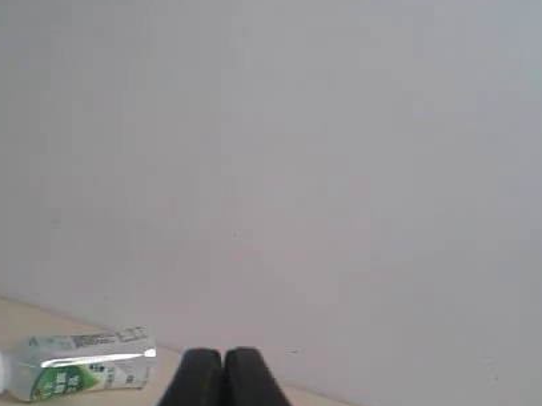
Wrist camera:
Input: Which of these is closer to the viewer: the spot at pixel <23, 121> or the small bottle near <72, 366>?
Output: small bottle near <72, 366>
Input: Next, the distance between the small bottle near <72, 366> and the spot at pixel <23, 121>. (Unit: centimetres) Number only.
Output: 31.4
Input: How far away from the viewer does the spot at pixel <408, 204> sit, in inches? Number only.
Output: 26.8
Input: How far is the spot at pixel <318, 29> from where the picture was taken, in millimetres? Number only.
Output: 665
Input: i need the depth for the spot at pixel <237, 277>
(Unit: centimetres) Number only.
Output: 74.9
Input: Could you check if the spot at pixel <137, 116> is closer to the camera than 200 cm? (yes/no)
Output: Yes.
